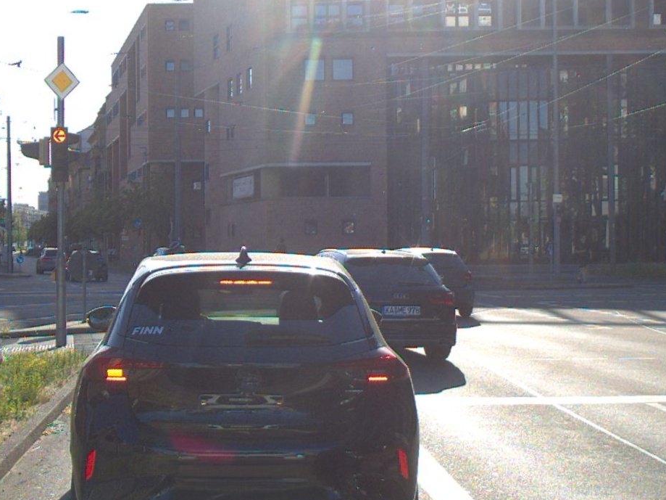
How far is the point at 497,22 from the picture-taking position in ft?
248

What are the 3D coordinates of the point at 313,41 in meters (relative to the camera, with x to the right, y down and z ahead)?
(-1.28, -12.69, 74.69)

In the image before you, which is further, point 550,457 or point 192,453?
point 550,457

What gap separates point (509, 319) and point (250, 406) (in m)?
20.0

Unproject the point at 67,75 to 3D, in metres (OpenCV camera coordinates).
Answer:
(-4.11, -2.58, 17.87)

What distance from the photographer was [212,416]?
17.4 ft

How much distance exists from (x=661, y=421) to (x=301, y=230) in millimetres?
64463

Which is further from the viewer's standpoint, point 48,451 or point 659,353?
point 659,353

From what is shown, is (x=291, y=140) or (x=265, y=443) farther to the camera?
(x=291, y=140)

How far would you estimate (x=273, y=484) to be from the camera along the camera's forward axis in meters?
5.50

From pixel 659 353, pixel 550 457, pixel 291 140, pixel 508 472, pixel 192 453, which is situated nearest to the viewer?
pixel 192 453

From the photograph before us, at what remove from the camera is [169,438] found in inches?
207

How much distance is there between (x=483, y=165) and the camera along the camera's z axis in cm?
7324

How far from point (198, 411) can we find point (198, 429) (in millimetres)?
90

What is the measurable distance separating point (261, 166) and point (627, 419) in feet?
216

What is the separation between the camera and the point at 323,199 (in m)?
74.8

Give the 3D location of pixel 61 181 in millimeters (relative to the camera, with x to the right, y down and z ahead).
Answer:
(-4130, -992, 17617)

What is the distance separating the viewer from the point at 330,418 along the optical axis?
5.26m

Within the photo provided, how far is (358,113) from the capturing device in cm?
7488

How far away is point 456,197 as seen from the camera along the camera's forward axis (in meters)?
73.7

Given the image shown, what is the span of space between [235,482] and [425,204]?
6247 cm

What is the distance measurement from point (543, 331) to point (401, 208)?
5507 cm

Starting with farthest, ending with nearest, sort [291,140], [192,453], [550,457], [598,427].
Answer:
[291,140] → [598,427] → [550,457] → [192,453]
